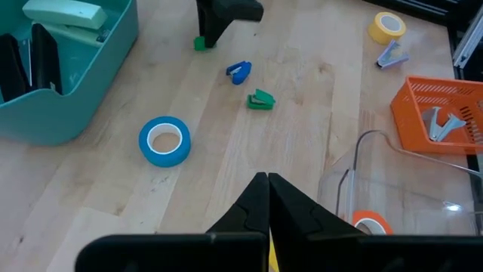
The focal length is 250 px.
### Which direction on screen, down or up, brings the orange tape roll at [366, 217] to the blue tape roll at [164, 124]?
up

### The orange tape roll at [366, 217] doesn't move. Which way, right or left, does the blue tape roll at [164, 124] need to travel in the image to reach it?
right

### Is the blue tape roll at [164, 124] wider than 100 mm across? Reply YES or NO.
NO

